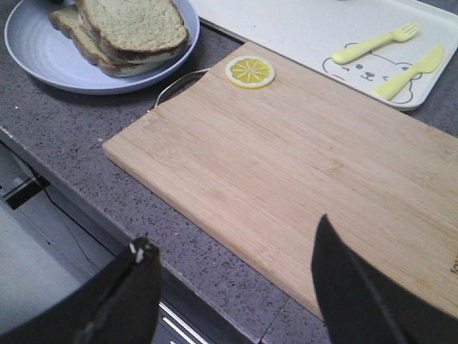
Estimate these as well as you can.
> From the hand camera, give the shallow light blue plate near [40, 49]'s vertical offset from the gripper centerline. Roughly is fine.
Jog 2 in up.
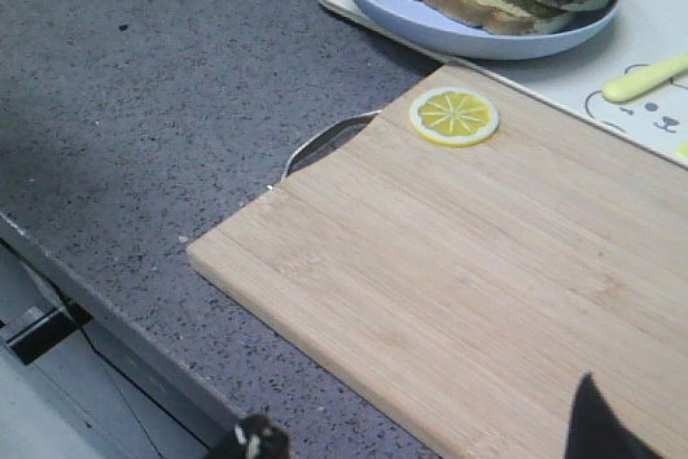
> From the hand camera, give the shallow light blue plate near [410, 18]'s vertical offset from the gripper centerline. Roughly is fine.
Jog 3 in up.
